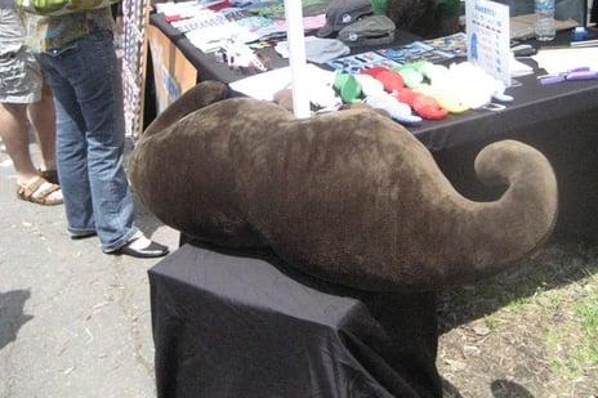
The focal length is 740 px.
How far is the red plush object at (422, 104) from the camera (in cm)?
209.5
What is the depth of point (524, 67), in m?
2.430
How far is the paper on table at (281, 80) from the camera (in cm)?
242.6
